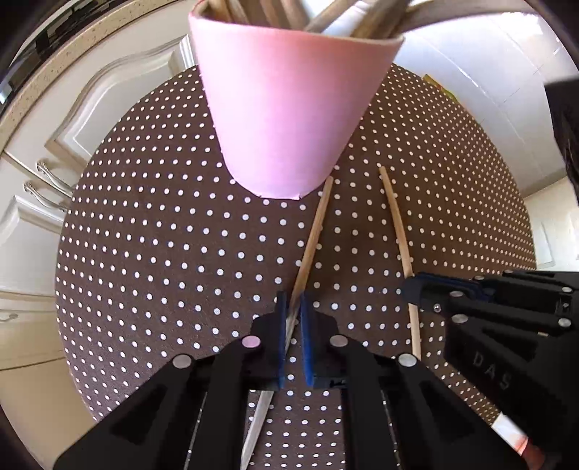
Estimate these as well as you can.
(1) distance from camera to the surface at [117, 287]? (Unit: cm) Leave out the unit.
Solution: 11.3
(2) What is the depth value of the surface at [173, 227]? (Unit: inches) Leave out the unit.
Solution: 5.1
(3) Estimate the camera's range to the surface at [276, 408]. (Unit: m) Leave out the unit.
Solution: 0.108
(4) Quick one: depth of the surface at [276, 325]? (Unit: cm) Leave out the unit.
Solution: 9.1
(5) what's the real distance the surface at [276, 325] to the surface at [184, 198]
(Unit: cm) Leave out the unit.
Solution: 10.0
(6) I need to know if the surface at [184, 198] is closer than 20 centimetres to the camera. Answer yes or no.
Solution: Yes
